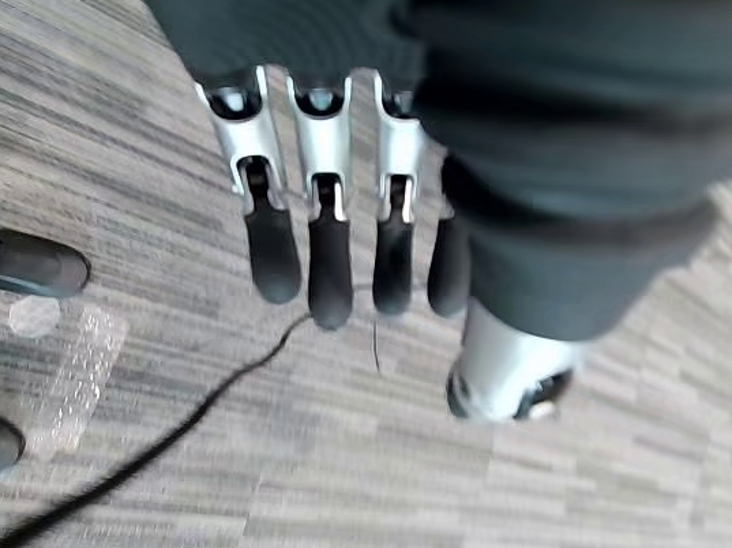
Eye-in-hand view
1. What distance separates the point at column 176, row 375 from the camera? Report lengths in centimetres.
It's about 56.8 centimeters away.
2. Work out how far the point at column 202, row 360 is from the camera's viewpoint. Report lengths in centimetres.
58.4 centimeters from the camera.
3. What's farther from the viewpoint: the point at column 97, row 431 or the point at column 322, row 390?
The point at column 322, row 390 is further away.
4. Compute the depth of the point at column 397, row 443 in camera coordinates. Report lengths in centimetres.
75.1 centimeters.
5. Give the depth of the point at column 646, row 334 relative to the camera. Report lengths in centimetres.
117.4 centimeters.
